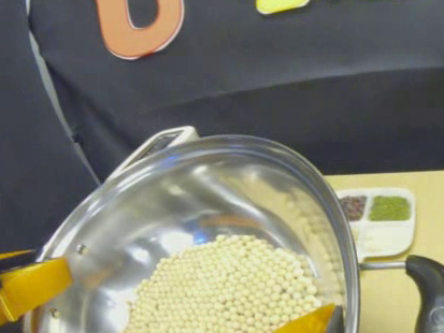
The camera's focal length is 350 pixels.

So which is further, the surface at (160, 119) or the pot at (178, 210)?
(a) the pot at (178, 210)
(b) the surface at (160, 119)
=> b
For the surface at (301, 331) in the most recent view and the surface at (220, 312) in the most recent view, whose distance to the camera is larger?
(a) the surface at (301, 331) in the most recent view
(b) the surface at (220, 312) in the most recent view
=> b
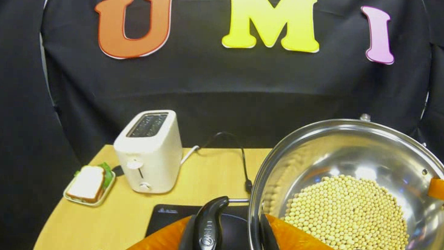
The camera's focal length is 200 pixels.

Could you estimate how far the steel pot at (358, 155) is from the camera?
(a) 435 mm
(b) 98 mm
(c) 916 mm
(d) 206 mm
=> d
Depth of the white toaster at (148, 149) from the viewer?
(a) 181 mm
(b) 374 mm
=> b
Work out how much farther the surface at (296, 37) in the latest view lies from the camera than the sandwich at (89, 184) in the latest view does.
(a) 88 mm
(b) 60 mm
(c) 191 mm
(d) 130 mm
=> c
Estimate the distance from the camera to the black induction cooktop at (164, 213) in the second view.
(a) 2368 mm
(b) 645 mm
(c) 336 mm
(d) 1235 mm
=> c
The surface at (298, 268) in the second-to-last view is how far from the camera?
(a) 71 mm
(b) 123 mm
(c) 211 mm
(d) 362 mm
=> c
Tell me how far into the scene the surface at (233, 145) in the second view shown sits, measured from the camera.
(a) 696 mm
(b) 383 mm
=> a
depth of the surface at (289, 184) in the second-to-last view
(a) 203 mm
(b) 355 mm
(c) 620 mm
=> a
